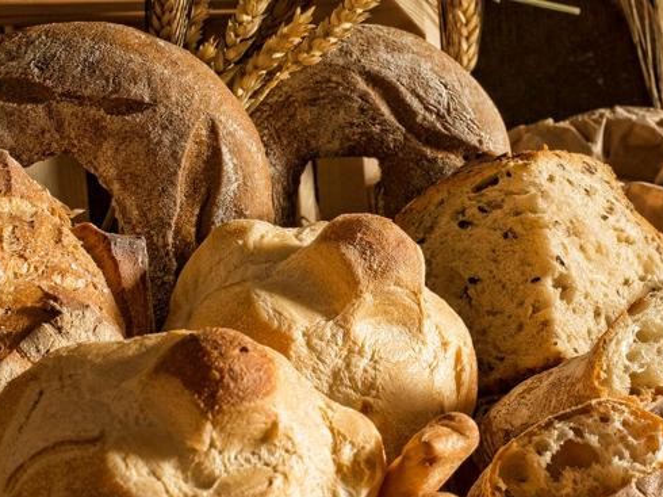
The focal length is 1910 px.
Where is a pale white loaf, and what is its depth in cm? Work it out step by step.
Position in the image: (336, 314)
Opposite edges: (200, 247), (474, 382)
Size in the image = √((474 − 200)² + (382 − 247)²) = 305 px
True size ≈ 19.9 cm
Depth = focal length × true size / size in the image = 1910 × 19.9 / 305 = 124.6 cm
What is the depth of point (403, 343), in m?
1.251
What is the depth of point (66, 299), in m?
1.236
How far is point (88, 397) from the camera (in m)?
1.083
